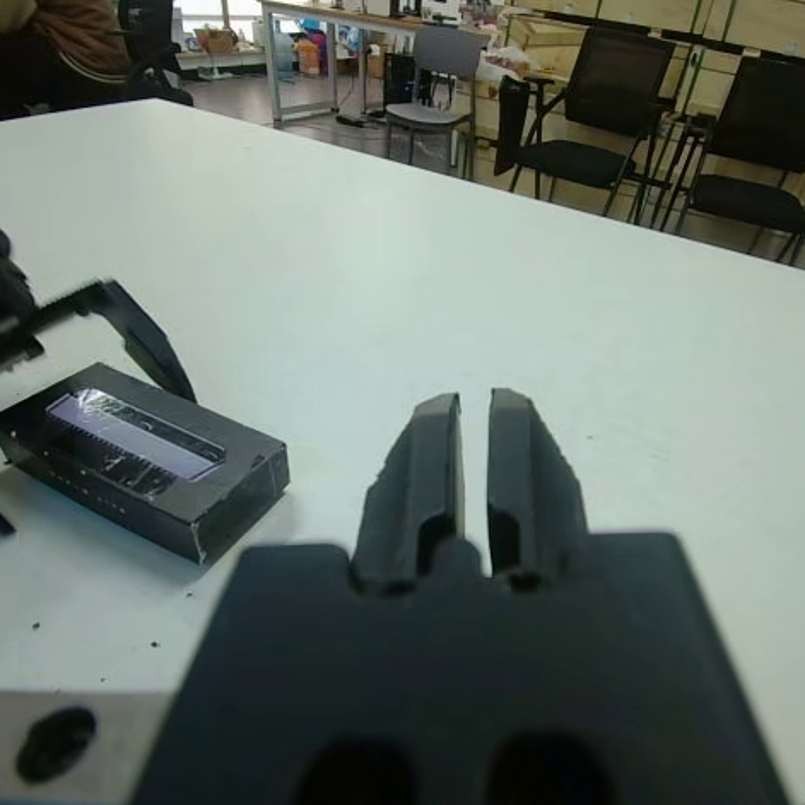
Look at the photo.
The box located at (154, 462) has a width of 64 millimetres.
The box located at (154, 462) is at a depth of 213 millimetres.
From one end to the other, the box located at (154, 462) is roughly 122 millimetres.
